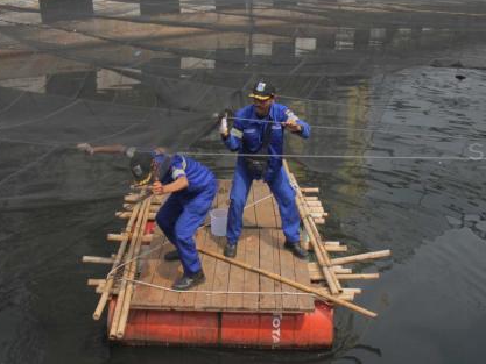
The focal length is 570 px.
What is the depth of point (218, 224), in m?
7.531
